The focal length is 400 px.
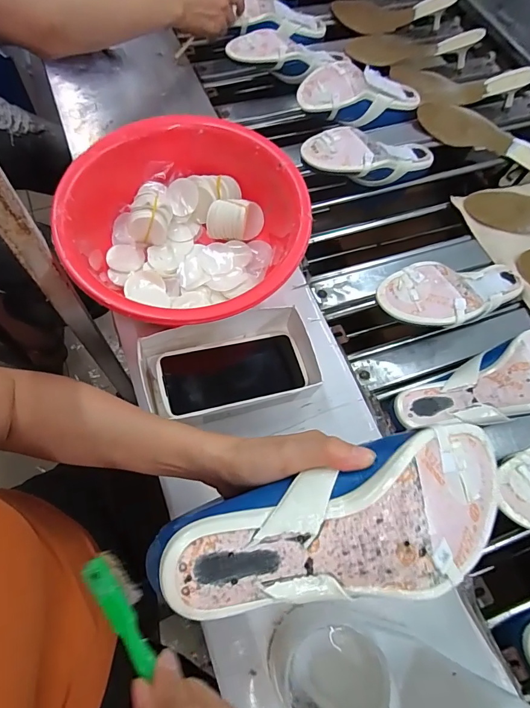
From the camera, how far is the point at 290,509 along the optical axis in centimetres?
25.8

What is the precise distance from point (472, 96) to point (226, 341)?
2.348 ft

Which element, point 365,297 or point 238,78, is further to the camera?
point 238,78

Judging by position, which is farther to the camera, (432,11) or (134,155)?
(432,11)

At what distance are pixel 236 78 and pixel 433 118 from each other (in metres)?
0.374

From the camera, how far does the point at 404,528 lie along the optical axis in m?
0.250

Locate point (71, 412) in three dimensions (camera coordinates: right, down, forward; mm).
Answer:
(-160, 48, 316)

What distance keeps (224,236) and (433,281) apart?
0.914 feet

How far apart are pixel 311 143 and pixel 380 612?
620 mm

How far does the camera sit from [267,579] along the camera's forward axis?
244mm

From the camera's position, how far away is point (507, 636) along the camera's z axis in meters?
0.439

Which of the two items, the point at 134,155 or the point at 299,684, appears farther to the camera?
the point at 134,155

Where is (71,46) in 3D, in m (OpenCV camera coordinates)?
(-0.276, -0.436, 0.549)

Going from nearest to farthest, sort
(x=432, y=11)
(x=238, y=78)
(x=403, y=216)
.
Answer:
1. (x=403, y=216)
2. (x=238, y=78)
3. (x=432, y=11)

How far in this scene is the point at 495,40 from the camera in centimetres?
88.8

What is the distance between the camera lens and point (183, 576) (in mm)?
232

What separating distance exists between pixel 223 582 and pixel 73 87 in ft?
2.612

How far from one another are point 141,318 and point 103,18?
481 millimetres

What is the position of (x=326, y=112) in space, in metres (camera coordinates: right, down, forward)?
(0.099, -0.400, 0.673)

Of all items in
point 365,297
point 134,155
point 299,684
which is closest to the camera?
point 299,684

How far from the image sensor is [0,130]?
679 mm

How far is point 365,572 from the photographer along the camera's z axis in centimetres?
24.7

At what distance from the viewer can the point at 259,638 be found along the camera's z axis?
380 mm
